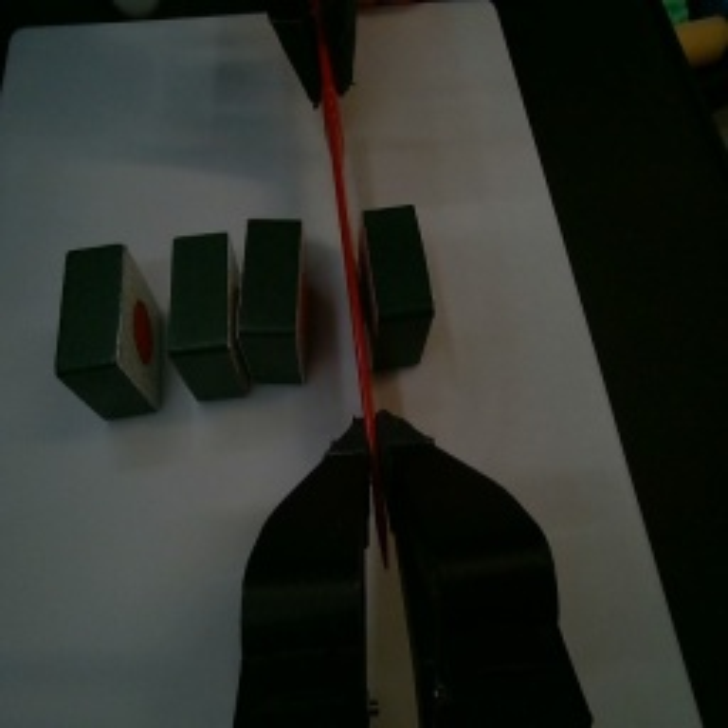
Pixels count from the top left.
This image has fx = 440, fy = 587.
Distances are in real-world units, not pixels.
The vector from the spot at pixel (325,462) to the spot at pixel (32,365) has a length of 14.5 cm.
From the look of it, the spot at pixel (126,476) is 16.4 cm from the camera.
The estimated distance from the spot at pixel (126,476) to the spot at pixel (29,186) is 12.2 cm.
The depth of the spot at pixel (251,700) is 6.6 cm.
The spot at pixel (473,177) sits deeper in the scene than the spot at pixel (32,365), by 3.9 cm.
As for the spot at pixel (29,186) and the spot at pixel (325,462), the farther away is the spot at pixel (29,186).
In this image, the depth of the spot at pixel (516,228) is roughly 20.7 cm.
